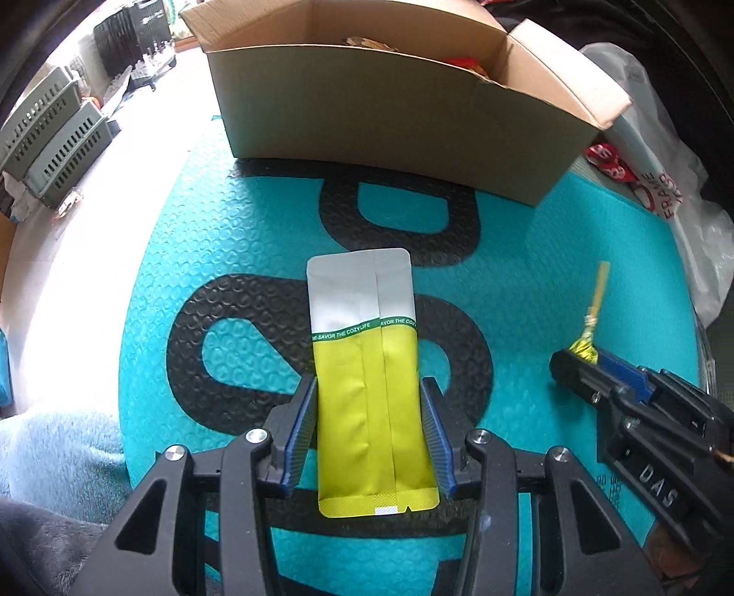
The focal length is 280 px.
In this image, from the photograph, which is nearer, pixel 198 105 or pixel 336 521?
pixel 336 521

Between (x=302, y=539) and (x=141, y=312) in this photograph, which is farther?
(x=141, y=312)

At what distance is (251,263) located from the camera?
141mm

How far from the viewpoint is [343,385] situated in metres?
0.11

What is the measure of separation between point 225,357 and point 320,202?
0.333 ft

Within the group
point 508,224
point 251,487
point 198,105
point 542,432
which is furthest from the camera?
point 198,105

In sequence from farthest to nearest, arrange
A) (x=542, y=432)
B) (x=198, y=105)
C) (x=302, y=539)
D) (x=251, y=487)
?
1. (x=198, y=105)
2. (x=542, y=432)
3. (x=302, y=539)
4. (x=251, y=487)

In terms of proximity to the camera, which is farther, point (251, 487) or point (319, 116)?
point (319, 116)

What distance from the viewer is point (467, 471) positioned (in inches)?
2.57

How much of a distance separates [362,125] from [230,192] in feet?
0.30

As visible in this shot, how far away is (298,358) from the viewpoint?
0.13 meters

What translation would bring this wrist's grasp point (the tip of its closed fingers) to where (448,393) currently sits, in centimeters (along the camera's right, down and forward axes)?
(4.1, 0.6, 0.0)

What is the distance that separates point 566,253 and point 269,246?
0.20m

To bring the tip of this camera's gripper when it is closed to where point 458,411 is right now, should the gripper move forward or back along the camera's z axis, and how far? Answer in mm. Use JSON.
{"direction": "back", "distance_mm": 40}

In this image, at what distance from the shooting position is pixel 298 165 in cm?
16.4

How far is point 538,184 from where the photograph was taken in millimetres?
156

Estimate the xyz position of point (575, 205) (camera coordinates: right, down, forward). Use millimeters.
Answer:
(188, -94, 189)

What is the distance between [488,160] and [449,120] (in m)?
0.04

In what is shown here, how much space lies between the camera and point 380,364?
0.12 meters

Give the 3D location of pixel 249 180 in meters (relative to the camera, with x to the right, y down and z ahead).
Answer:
(-0.076, -0.085, 0.158)

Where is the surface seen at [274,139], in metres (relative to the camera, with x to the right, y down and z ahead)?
(-0.058, -0.108, 0.147)

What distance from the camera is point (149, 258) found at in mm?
138

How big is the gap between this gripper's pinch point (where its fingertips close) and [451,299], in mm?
63

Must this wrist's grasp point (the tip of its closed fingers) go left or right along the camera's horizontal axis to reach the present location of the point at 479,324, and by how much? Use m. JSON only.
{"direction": "right", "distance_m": 0.061}

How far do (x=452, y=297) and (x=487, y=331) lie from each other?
27mm

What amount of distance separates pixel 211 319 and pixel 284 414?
73 millimetres

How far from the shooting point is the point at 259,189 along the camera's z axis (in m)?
0.16
